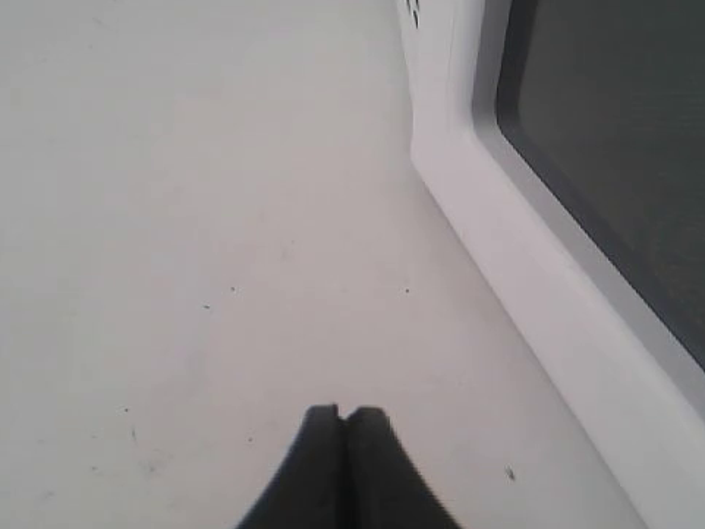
> the depth at the spot at (49, 178)?
[1] 59 centimetres
[2] 39 centimetres
2
> Determine the distance from the spot at (437, 282) to the spot at (37, 5).
[1] 43 centimetres
[2] 75 centimetres
[3] 24 centimetres
1
> how far between the spot at (477, 405) and the spot at (352, 32)
[1] 35 centimetres
[2] 18 centimetres
1
> depth check: the spot at (604, 359) vs the spot at (477, 405), which is farther
[1] the spot at (604, 359)
[2] the spot at (477, 405)
2
> Has the spot at (352, 32) got more than 20 centimetres of space between it and the camera?
[1] No
[2] Yes
2
